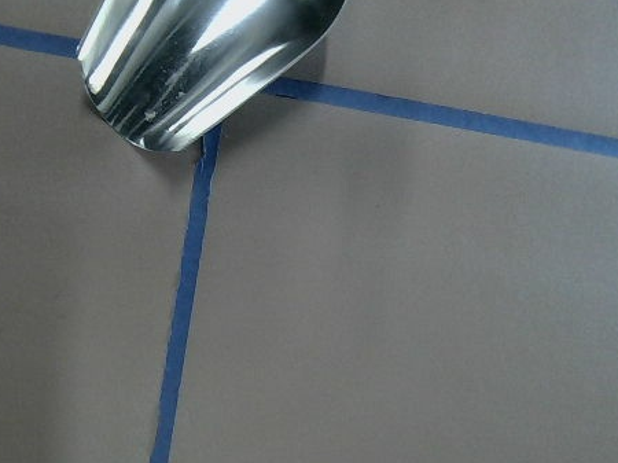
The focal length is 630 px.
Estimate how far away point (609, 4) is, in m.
0.347
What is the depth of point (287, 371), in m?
0.351
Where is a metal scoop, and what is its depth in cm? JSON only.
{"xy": [186, 37], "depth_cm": 31.3}
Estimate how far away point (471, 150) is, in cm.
34.8
